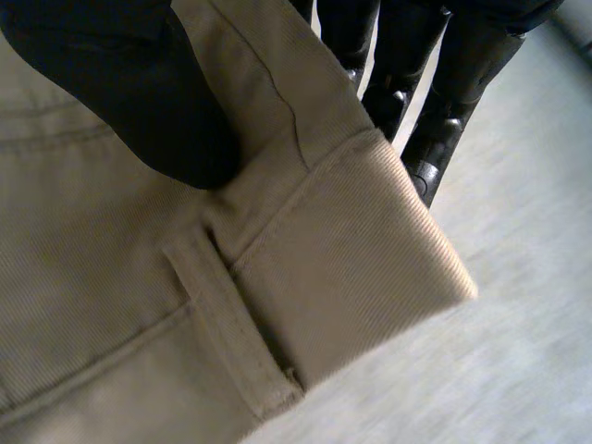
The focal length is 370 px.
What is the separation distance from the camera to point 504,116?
0.849 metres

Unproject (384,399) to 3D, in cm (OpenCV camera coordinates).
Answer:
(13.6, 26.8, 53.8)

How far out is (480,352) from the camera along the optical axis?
0.614 m

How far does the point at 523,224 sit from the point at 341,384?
51.5 centimetres

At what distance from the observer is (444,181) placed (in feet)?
2.367

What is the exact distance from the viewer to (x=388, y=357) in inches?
22.14

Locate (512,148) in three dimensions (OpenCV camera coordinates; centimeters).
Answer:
(49.7, -15.9, 81.7)

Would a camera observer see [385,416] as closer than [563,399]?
Yes

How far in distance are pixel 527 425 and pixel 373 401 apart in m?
0.286

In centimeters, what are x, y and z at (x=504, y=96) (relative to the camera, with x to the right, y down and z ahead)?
(51.1, -29.6, 87.3)

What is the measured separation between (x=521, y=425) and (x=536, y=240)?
356mm

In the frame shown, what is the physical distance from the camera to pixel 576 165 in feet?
2.846

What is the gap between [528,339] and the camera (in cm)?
65.4

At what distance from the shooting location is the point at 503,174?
780 millimetres

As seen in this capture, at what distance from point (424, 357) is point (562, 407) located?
284 mm

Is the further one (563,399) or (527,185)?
(527,185)

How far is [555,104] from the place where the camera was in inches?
36.32

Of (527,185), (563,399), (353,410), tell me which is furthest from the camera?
(527,185)

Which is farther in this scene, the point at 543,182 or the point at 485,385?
the point at 543,182

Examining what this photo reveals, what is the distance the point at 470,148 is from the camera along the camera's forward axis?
77.7cm

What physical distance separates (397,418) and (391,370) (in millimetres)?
66

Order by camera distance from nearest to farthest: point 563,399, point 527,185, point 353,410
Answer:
point 353,410 < point 563,399 < point 527,185

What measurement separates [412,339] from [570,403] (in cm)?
32.8
